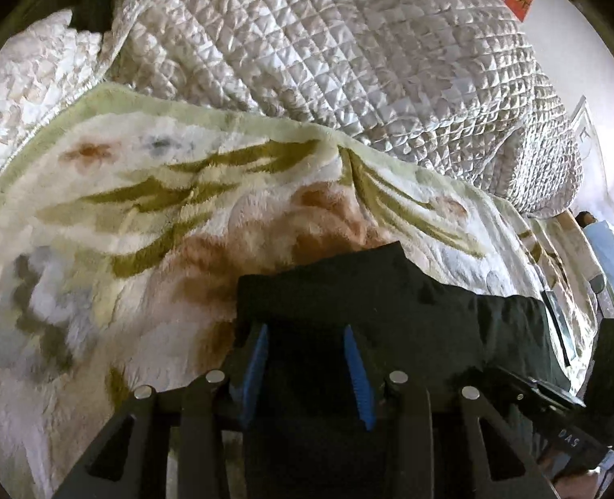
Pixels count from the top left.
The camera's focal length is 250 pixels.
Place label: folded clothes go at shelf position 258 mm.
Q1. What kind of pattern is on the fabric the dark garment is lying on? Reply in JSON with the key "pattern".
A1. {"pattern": "floral"}

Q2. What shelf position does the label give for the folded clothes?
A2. The label gives a shelf position of 258 mm.

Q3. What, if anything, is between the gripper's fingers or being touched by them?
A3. The gripper doesn't clearly hold anything, but its open fingers are over or against a piece of black cloth.

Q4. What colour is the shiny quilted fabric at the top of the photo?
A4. The shiny quilted fabric is silvery white.

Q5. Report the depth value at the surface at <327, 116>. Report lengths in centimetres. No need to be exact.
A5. 37

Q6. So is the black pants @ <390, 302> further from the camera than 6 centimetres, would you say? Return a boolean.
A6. true

